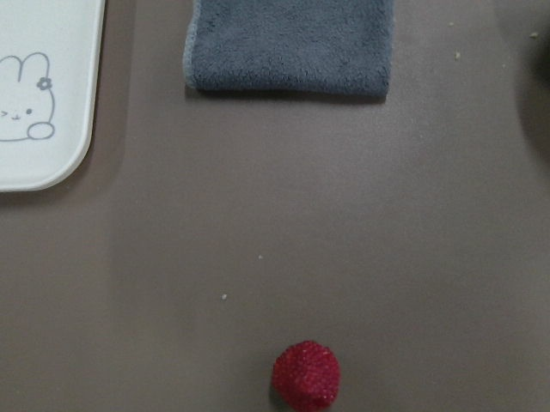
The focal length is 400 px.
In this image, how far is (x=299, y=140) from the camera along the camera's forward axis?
23.6cm

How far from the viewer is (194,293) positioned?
0.22 m

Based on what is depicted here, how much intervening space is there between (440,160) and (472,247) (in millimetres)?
51

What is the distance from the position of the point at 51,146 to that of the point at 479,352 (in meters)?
0.27

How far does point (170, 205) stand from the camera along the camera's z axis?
23.5 centimetres

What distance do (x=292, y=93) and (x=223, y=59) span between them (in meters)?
0.05

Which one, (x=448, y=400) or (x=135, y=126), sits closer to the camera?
(x=448, y=400)

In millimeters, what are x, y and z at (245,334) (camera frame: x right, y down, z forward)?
(-16, 70, 213)

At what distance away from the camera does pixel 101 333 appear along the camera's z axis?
0.22m

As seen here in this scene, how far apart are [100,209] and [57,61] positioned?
0.360 feet

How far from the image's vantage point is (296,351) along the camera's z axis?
0.622 ft

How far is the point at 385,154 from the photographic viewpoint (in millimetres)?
228

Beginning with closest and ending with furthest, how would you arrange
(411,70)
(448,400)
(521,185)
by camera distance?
(448,400), (521,185), (411,70)

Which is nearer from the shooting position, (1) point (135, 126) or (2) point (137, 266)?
(2) point (137, 266)

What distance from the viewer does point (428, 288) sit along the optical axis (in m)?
0.21

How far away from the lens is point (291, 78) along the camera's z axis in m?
0.23

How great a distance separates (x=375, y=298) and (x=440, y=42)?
159 mm

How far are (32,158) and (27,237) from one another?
0.164 feet

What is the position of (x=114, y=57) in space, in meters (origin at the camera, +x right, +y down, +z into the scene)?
(-0.107, -0.097, 0.263)

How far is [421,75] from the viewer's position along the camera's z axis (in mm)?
237

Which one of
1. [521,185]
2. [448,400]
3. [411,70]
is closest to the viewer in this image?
[448,400]

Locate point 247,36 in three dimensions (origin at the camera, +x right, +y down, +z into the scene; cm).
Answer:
(-1.7, -10.2, 24.1)
